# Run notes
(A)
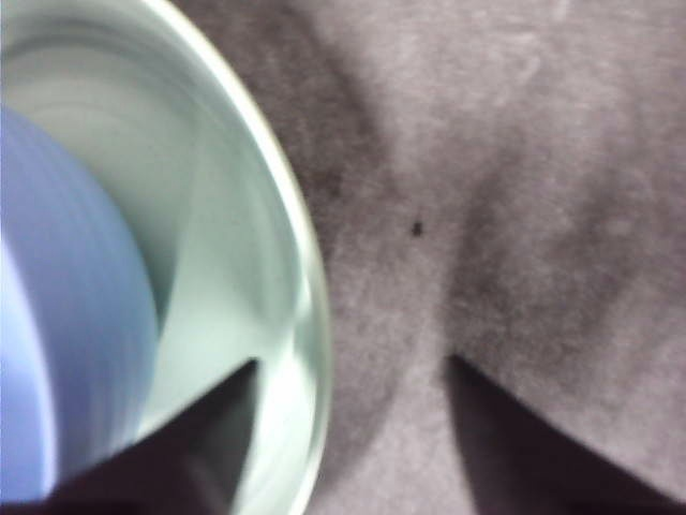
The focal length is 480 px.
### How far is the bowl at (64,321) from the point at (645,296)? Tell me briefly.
Straight line: 0.117 meters.

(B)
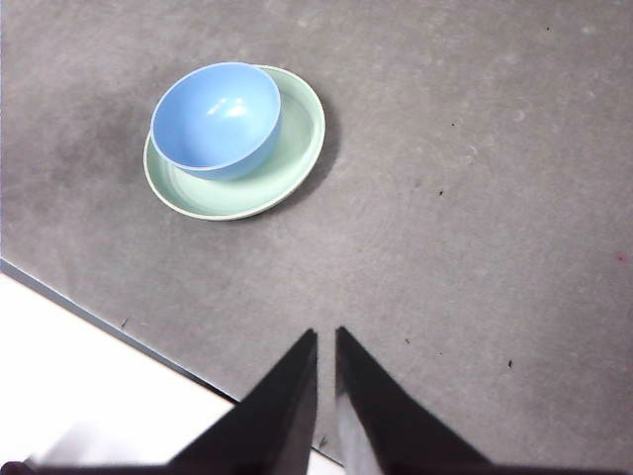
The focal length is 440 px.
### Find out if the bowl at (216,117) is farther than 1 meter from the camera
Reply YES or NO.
NO

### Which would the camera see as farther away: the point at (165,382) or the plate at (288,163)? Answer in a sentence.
I'd go with the plate at (288,163).

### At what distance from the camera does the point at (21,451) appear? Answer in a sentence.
The point at (21,451) sits about 0.392 meters away.

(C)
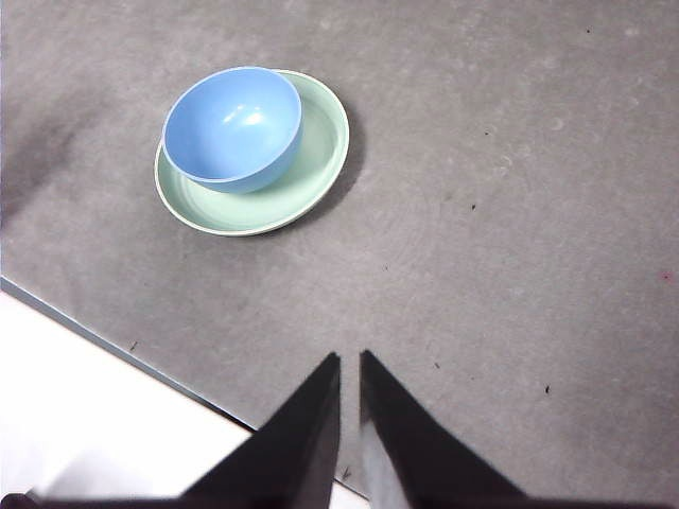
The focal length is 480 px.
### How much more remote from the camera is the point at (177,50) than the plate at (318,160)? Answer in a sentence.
That's about 0.122 meters.

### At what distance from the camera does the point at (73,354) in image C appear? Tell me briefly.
0.436 meters, roughly.

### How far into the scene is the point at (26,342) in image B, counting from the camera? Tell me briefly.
0.438 meters, roughly.

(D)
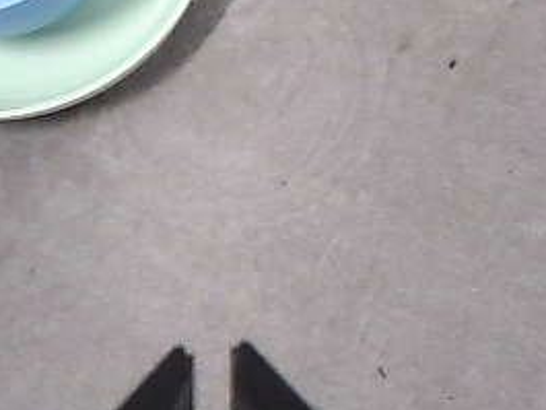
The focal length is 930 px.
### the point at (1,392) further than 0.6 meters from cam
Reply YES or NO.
NO

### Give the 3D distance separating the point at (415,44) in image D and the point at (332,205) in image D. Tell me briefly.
Roughly 0.090 meters.

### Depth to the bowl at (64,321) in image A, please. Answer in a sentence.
That's 0.088 meters.

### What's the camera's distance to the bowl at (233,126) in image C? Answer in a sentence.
It's roughly 0.494 meters from the lens.

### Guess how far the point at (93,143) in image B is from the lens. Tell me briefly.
Close to 0.534 meters.

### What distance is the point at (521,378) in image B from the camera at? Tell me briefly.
Depth: 0.352 meters.

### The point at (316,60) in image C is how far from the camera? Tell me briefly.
Roughly 0.543 meters.

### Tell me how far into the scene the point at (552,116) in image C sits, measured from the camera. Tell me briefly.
Roughly 0.458 meters.

